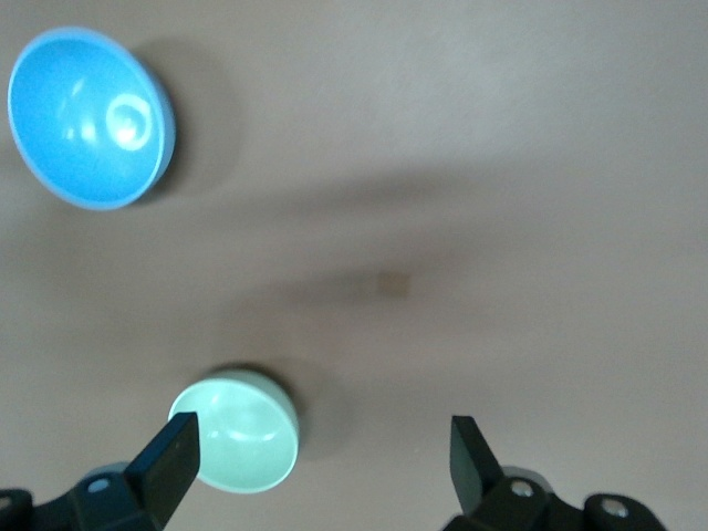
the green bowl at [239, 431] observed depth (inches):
18.0
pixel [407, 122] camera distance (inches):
14.1
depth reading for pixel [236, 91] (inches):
14.6
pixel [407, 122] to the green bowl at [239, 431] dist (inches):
14.1
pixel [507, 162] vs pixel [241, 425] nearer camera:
pixel [507, 162]
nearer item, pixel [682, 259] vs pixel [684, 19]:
pixel [684, 19]
